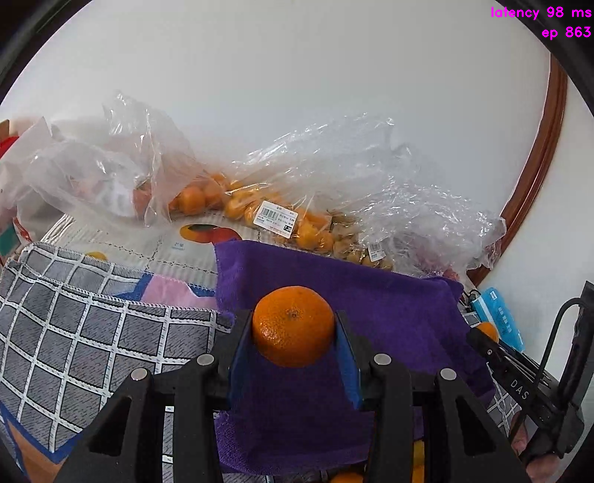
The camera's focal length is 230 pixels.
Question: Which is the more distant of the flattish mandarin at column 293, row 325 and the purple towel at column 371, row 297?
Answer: the purple towel

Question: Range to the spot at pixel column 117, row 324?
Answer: 146 mm

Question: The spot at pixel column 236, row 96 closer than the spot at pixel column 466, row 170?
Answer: yep

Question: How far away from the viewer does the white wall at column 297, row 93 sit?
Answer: 287 mm

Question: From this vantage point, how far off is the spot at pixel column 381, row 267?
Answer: 335 mm

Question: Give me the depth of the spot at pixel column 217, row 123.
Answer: 305 mm

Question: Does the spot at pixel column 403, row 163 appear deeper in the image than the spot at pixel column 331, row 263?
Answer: yep

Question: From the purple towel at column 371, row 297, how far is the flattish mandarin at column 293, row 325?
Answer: 210 mm

